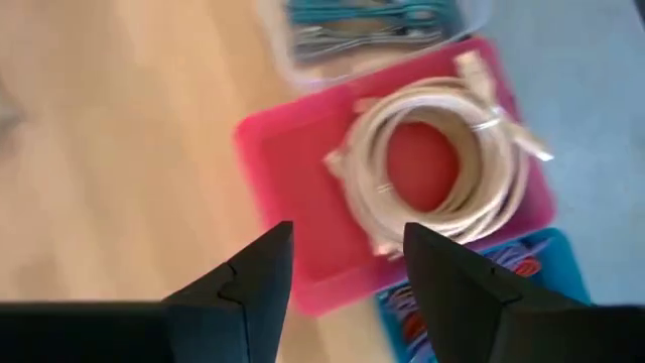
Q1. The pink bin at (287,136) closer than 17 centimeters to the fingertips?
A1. no

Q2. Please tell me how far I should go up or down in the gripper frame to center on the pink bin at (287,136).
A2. 2.5 centimeters down

